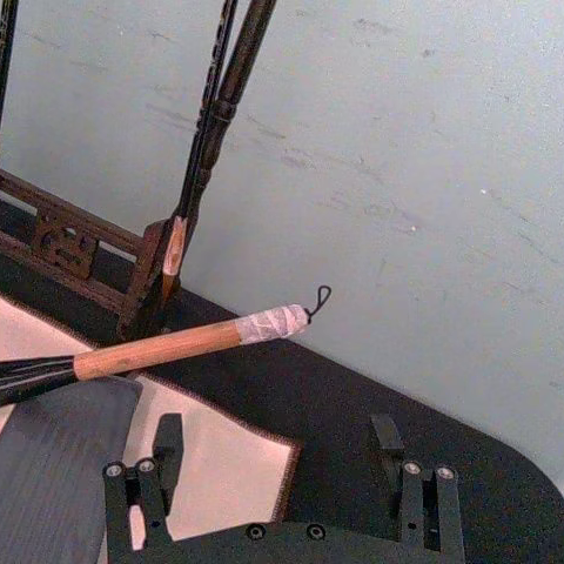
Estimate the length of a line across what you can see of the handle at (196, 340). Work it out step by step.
True size ≈ 11.5 cm
Opposite edges: (74, 366), (306, 317)
Size in pixels = √((306 − 74)² + (366 − 317)²) = 237 px
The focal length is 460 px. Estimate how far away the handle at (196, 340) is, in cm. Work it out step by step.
Depth = focal length × true size / size in pixels = 460 × 11.5 / 237 = 22.3 cm
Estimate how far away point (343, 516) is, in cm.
30.5
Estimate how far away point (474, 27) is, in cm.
34.8
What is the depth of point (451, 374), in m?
0.45
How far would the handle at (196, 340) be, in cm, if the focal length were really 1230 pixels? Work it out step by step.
Depth = focal length × true size / size in pixels = 1230 × 11.5 / 237 = 59.7 cm
